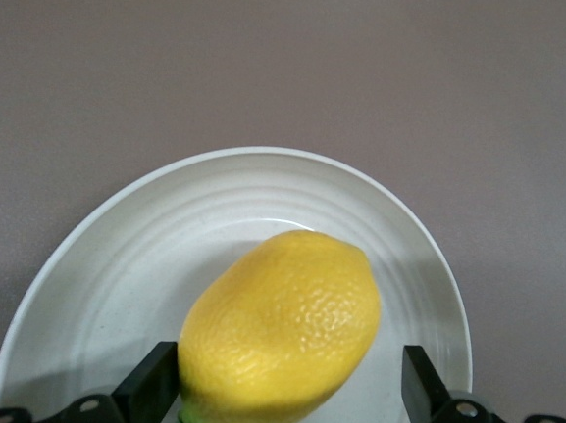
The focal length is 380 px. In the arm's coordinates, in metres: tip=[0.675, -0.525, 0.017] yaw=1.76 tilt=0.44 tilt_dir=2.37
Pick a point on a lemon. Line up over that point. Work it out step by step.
Lemon: pixel (283, 333)
Spot straight below the gripper: (291, 363)
Gap right in the image ≈ -0.017 m
Gap up in the image ≈ 0.018 m
Image right, in the arm's axes = (cos(yaw), sin(yaw)) = (cos(1.76), sin(1.76)) = (-0.188, 0.982)
Image up, in the arm's axes = (-sin(yaw), cos(yaw)) = (-0.982, -0.188)
Move = gap right * image right + gap up * image up = -0.017 * (-0.188, 0.982) + 0.018 * (-0.982, -0.188) = (-0.014, -0.020) m
Goal = tip + move = (0.675, -0.525) + (-0.014, -0.020) = (0.661, -0.545) m
Distance to move = sqrt((-0.014)^2 + (-0.020)^2) = 0.024 m
Already lined up (within 0.02 m)? 0.024 >= 0.02, so no
